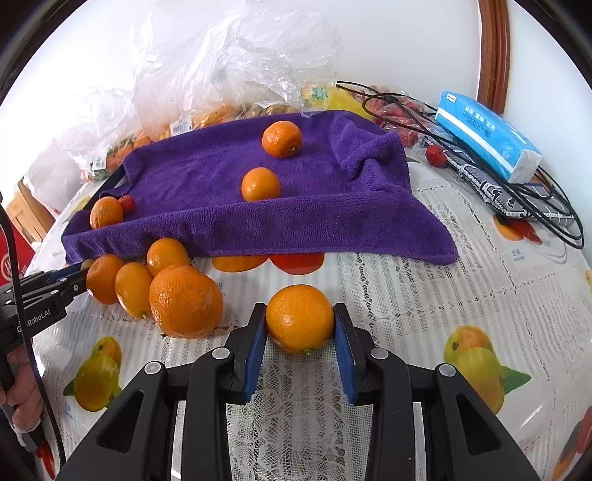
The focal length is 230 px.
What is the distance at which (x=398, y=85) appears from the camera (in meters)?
0.374

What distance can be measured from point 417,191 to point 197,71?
33.8 centimetres

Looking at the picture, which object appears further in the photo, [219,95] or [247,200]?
[219,95]

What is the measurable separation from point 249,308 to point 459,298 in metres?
0.135

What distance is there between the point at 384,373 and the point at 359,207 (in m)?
0.095

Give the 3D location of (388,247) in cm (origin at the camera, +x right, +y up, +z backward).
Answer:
(6.2, -0.4, -14.6)

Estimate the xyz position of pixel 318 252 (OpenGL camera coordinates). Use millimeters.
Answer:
(15, -8, -155)

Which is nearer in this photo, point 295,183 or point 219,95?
point 295,183

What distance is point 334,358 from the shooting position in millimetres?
107

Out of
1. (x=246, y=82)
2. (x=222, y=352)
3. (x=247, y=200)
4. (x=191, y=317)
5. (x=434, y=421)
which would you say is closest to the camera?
(x=434, y=421)

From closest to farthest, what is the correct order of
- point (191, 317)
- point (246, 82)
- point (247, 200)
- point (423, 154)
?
point (191, 317) → point (247, 200) → point (423, 154) → point (246, 82)

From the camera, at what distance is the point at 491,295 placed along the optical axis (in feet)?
0.369

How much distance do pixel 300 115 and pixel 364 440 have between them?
0.325 meters

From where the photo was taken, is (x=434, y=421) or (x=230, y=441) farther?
(x=230, y=441)

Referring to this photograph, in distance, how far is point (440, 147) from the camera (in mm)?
221

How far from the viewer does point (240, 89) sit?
304 mm

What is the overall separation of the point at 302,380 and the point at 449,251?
0.425 ft

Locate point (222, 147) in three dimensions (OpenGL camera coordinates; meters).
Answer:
(-0.104, 0.132, -0.293)

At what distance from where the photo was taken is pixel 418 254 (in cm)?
14.1

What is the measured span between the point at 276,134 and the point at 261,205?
0.409 ft

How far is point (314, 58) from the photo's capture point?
0.748ft

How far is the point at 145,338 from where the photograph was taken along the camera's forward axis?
119 mm

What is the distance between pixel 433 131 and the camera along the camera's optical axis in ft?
0.786
